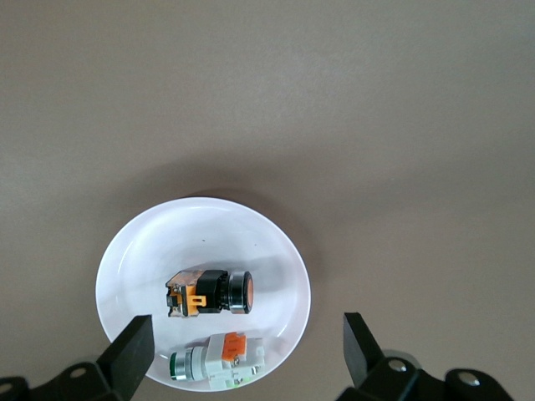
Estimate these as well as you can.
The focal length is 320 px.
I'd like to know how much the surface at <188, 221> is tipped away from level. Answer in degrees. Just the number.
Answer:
2
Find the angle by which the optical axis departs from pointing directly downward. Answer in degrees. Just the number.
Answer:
12
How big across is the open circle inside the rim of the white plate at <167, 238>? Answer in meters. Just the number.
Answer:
0.179
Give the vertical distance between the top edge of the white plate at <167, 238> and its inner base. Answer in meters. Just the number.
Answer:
0.017
